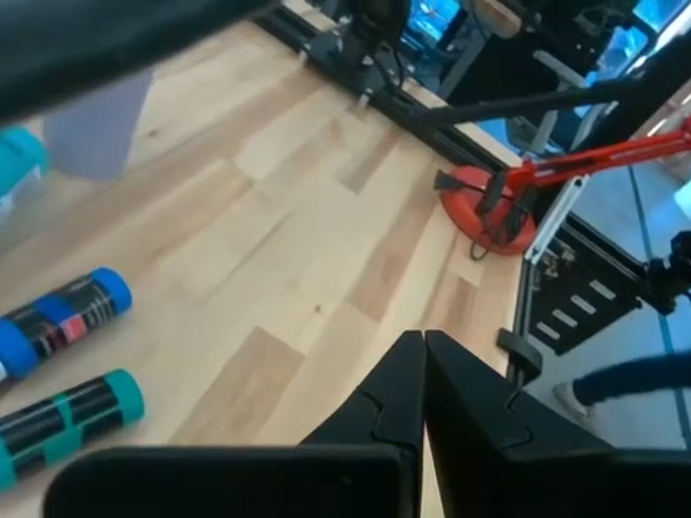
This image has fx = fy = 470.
<question>Can you tell me which is farther away, the surface at (540, 206) or the surface at (582, 400)? Format: JSON</question>
<answer>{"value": "surface at (582, 400)"}</answer>
<question>How far is the surface at (127, 213) from where the picture was taken? [m] Format: JSON</question>
<answer>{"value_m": 0.39}</answer>
<question>Please determine whether the surface at (77, 397) is closer to the camera than the surface at (665, 230). Format: JSON</question>
<answer>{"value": true}</answer>
